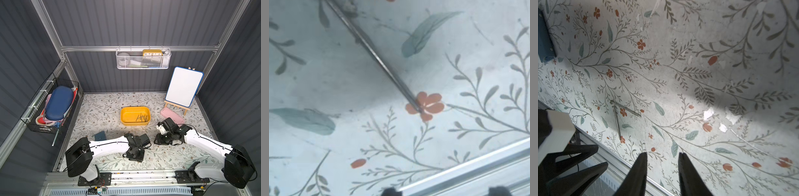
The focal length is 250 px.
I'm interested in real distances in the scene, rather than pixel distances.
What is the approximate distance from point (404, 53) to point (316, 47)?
36mm

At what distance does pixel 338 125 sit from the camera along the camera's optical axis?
0.439ft

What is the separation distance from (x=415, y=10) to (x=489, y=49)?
0.133ft

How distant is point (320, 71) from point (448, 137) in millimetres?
75

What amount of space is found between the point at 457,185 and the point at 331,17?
0.126 metres

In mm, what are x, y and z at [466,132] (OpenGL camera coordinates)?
(39, -17, -144)

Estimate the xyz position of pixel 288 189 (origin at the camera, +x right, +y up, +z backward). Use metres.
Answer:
(-0.056, -0.043, -0.156)

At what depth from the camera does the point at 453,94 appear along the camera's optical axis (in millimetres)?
129

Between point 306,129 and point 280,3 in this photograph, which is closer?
point 280,3

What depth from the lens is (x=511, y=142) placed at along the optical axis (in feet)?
0.503

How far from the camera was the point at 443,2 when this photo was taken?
101 millimetres

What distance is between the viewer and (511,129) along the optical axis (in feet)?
0.482

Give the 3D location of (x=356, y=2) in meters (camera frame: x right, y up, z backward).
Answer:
(-0.016, 0.035, -0.099)

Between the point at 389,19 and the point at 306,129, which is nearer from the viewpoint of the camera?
the point at 389,19

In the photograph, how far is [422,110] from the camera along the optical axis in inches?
5.23

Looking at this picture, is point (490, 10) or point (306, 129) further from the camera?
point (306, 129)

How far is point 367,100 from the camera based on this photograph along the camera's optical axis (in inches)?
4.98

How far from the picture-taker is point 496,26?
0.356 ft

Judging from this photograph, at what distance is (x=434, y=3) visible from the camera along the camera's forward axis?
3.97 inches

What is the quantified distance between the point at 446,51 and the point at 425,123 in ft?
0.134

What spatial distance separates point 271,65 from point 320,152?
1.96 inches
